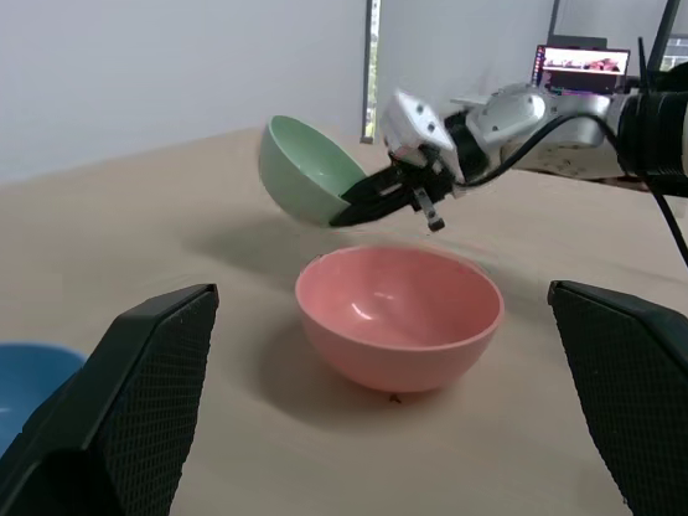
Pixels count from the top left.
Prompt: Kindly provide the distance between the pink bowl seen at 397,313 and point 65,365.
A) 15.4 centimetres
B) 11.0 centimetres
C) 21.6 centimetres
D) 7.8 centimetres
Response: C)

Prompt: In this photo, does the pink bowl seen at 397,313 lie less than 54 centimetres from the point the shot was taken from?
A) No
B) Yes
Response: B)

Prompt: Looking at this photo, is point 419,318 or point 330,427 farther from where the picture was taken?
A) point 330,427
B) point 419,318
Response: B)

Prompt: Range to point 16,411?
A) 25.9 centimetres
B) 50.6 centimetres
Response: A)

